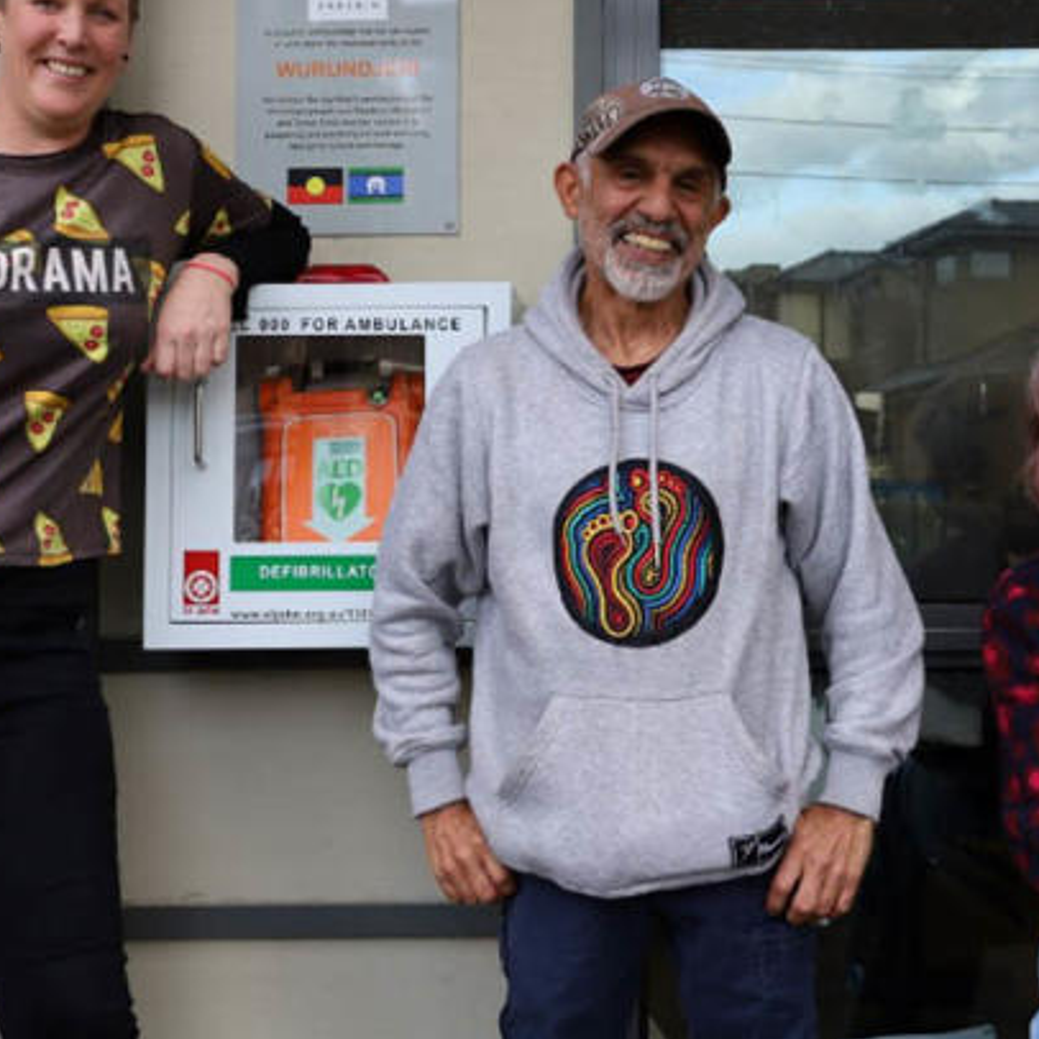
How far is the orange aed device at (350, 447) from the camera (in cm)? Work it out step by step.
Edge pixels: (341, 379), (340, 544)
True span ≈ 28.8 cm
Span in the image = √((341 − 340)² + (544 − 379)²) = 165 px
Focal length ≈ 1400 px
Depth = focal length × true span / span in the image = 1400 × 28.8 / 165 = 244.4 cm
